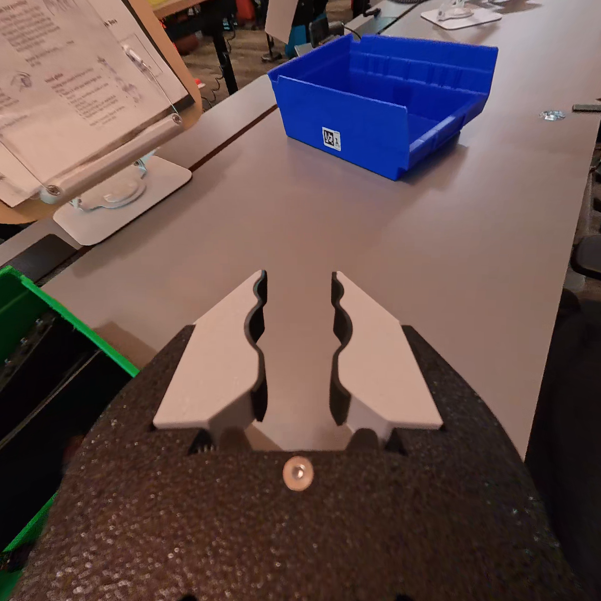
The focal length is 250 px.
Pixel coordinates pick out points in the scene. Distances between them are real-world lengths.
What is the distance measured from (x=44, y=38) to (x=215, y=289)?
1.119ft

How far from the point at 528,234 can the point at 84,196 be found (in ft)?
2.322

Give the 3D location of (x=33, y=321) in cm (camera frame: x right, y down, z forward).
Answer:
(-28.3, 2.2, 26.7)

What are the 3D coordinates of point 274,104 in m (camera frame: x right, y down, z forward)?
(-0.064, -0.472, 0.605)

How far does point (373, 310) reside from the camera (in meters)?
0.103

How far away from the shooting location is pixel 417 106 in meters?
0.470

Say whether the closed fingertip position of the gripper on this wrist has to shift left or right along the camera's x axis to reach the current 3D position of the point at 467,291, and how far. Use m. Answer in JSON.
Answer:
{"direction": "right", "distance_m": 0.183}

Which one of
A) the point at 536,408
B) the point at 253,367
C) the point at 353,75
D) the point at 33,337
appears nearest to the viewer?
the point at 253,367

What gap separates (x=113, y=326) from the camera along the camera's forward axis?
314 mm

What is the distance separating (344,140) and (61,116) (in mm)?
375

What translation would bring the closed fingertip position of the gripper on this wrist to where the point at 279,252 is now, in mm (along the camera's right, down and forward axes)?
(-28, -51, 191)

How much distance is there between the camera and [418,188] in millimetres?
376

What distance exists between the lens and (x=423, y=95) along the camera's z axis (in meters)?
0.453

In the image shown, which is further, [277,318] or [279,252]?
[279,252]

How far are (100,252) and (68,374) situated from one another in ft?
0.715

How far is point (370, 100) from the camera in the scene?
0.325m

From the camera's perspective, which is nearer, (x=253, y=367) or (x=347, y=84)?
(x=253, y=367)

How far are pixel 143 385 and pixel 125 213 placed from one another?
475 mm

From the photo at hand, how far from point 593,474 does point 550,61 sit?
806 mm

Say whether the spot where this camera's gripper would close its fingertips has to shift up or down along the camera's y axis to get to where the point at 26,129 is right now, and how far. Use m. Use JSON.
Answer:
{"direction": "up", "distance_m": 0.180}

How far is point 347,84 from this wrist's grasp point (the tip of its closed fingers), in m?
0.599

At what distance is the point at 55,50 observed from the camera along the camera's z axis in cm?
29.6

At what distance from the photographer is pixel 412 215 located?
0.347 meters

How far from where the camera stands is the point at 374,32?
0.821 m

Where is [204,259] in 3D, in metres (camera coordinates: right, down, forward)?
(-0.135, -0.058, 0.356)

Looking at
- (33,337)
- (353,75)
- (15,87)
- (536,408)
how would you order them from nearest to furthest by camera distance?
(536,408) → (33,337) → (15,87) → (353,75)

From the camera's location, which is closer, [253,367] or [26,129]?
[253,367]
